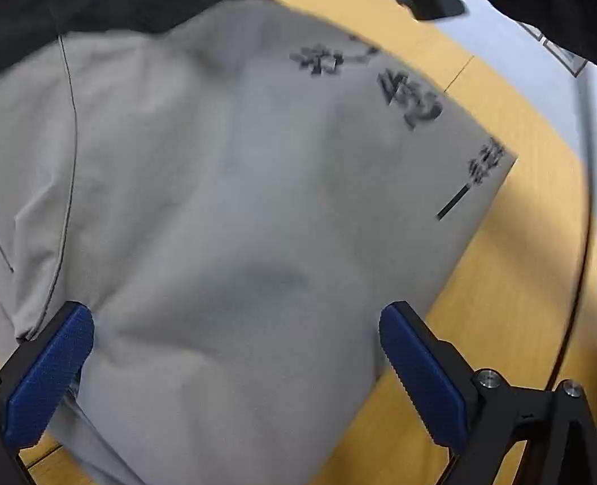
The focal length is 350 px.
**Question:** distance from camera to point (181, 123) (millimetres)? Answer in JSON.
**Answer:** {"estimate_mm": 132}

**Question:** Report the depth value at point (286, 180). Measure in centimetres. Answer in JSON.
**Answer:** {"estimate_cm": 13.5}

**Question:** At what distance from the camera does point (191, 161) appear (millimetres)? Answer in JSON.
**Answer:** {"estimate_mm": 127}

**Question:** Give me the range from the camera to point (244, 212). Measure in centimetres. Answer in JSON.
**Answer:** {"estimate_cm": 12.2}

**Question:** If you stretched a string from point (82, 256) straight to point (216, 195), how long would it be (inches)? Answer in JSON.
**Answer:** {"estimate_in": 2.1}

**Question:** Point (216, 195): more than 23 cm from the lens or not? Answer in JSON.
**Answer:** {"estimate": false}

